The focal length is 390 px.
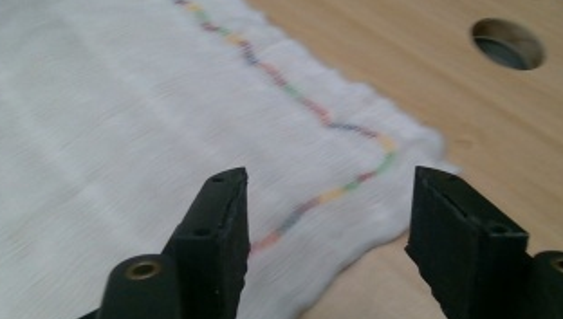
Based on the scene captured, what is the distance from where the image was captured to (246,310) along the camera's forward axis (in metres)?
0.146

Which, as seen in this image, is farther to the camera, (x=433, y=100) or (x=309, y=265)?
(x=433, y=100)

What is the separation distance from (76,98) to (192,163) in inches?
2.66

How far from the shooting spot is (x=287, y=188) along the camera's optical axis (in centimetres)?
17.6

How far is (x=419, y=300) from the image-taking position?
0.502ft

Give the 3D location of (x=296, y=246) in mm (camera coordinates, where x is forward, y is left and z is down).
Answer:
(162, -7, 36)

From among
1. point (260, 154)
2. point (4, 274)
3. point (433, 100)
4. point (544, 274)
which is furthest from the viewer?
point (433, 100)

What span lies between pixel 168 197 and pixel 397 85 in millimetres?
136

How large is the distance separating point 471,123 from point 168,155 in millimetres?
157

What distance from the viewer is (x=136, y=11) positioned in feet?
0.759

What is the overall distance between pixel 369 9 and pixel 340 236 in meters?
0.160

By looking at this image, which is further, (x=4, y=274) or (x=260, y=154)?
(x=260, y=154)

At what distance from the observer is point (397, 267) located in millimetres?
160

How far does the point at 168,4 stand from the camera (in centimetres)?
23.8

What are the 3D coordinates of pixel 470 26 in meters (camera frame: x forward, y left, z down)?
(0.254, -0.124, -0.088)

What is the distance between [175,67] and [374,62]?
111 mm

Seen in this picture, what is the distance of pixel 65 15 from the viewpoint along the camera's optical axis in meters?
0.224

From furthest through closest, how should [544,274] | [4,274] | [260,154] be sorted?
1. [260,154]
2. [4,274]
3. [544,274]

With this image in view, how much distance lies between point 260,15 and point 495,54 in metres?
0.155

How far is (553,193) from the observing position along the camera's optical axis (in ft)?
0.613

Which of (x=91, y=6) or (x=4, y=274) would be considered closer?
(x=4, y=274)

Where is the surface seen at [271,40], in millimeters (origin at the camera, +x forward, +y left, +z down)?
(228, 5, -69)

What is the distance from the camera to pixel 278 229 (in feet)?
0.542
